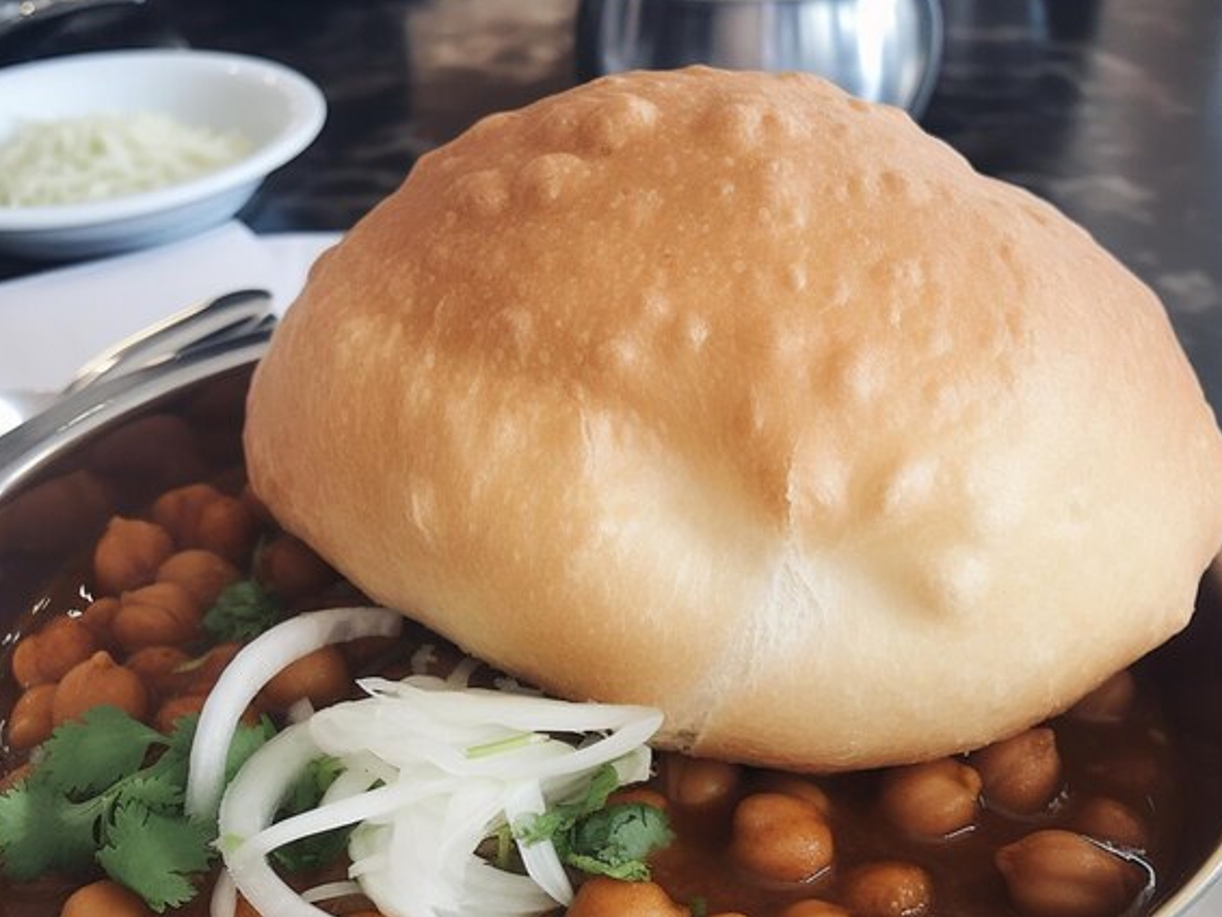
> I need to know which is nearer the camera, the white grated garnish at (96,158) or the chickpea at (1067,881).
chickpea
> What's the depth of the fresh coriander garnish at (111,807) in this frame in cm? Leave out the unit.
27.5
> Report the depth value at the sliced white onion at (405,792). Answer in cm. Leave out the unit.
26.7
